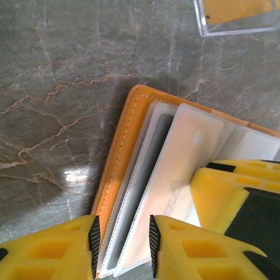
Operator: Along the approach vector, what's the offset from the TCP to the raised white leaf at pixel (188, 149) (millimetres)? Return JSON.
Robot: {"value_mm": 38}
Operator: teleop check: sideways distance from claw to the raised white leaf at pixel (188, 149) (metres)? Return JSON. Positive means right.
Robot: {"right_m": 0.034}
